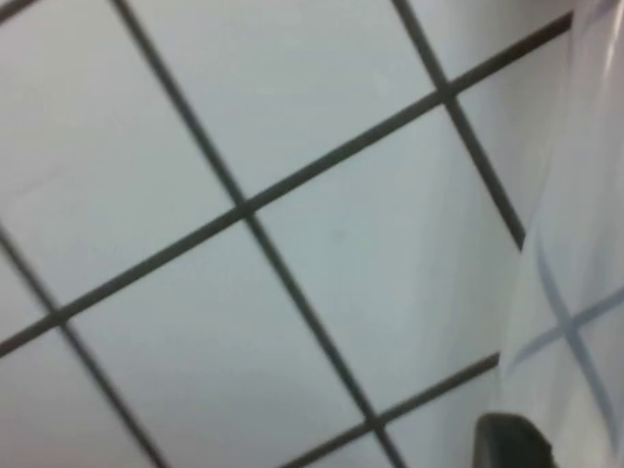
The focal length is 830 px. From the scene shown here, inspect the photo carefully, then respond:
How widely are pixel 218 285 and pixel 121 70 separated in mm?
42

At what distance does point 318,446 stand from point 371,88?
0.068 m

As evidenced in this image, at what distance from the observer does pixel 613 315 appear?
140 millimetres

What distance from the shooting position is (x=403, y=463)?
160 millimetres

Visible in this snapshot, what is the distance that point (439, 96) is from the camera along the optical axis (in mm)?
144

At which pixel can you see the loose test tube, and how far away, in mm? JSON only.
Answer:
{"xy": [608, 273], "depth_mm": 138}

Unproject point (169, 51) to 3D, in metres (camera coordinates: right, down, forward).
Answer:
(-0.025, -0.031, 0.145)

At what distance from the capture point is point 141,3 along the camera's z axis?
14.3 centimetres

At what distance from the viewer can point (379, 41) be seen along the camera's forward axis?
0.143m

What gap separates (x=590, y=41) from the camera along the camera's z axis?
13.2cm

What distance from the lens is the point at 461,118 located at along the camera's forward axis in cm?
14.5

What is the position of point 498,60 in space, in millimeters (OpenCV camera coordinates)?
(31, -29, 141)

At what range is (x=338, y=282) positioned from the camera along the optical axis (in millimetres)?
153

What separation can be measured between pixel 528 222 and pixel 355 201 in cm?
3.1

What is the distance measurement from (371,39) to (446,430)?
7.4 centimetres
